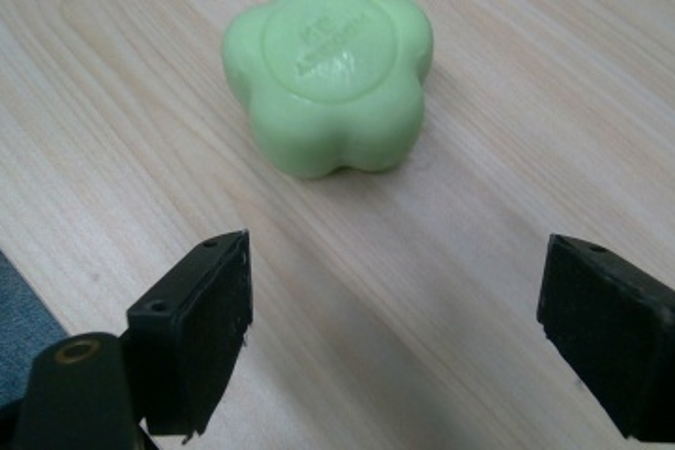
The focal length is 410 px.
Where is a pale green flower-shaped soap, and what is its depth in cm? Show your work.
Position in the image: (327, 59)
Edge pixels: (231, 89), (420, 89)
Apparent span = 420 - 231 = 189 px
Physical span ~ 5.7 cm
Depth = focal length * physical span / apparent span = 410 * 5.7 / 189 = 12.4 cm
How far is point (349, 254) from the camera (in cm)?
13.9
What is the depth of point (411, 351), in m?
0.132
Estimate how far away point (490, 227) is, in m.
0.142
